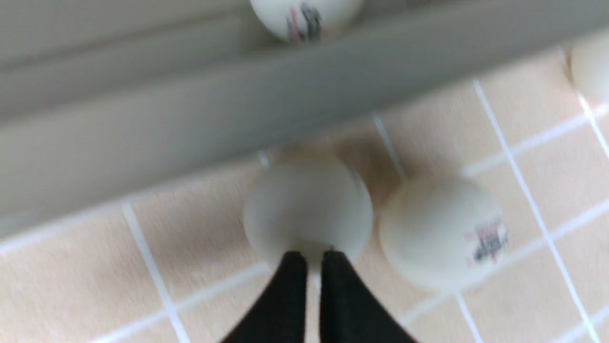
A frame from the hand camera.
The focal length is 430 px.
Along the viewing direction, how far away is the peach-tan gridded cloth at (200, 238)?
Approx. 14.4 cm.

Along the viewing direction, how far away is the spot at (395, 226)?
Approx. 13.7 cm.

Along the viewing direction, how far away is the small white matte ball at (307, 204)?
Approx. 11.8 cm.

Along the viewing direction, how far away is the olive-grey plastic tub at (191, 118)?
Approx. 6.0 cm.

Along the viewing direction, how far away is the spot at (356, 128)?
Approx. 16.4 cm.

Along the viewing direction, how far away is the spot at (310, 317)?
Approx. 15.1 cm.

